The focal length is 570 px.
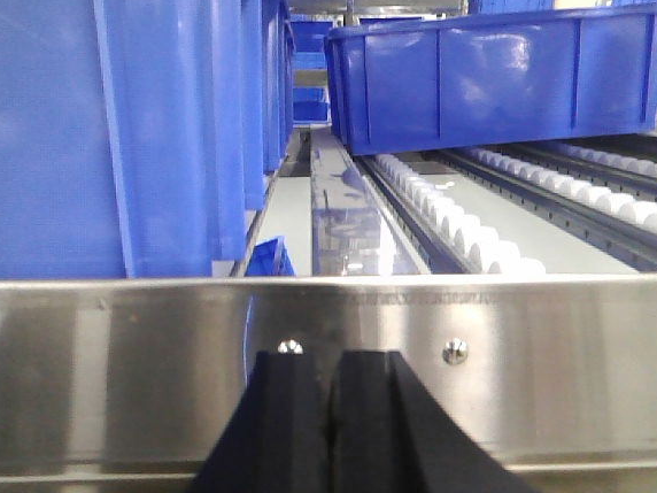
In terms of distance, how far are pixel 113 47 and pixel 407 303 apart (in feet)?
0.425

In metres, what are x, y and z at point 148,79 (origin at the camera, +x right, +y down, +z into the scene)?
(-0.060, -0.056, 0.189)

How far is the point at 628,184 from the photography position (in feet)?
2.268

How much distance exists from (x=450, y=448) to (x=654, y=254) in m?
0.376

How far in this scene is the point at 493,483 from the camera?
0.232ft

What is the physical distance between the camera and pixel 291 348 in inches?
8.18

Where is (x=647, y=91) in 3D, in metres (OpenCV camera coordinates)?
(0.435, -0.213, 0.780)

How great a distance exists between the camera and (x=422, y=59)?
750 mm

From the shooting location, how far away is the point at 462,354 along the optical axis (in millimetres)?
206

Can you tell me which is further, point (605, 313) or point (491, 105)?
point (491, 105)

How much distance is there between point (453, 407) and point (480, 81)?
0.640 metres

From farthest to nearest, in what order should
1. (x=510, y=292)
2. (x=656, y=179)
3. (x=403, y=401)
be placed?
(x=656, y=179)
(x=510, y=292)
(x=403, y=401)

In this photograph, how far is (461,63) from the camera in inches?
29.76

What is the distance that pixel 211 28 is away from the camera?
7.89 inches

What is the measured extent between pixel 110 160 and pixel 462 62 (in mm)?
651

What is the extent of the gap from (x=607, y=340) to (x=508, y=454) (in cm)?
5.6

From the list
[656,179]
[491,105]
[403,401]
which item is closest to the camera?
[403,401]

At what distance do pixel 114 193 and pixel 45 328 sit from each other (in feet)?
0.168

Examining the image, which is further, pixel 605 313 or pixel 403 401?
pixel 605 313

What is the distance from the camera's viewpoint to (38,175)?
0.644 feet

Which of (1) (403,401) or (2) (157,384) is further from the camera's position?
(2) (157,384)

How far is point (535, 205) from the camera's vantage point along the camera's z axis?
58.6 cm

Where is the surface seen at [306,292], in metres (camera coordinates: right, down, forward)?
(-0.008, 0.016, 0.194)
